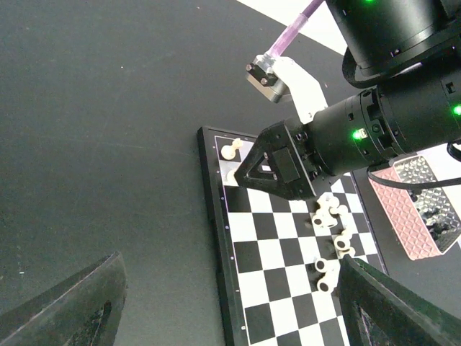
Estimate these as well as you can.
<question>how far r the fingers from the board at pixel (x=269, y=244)</question>
<answer>~22.7cm</answer>
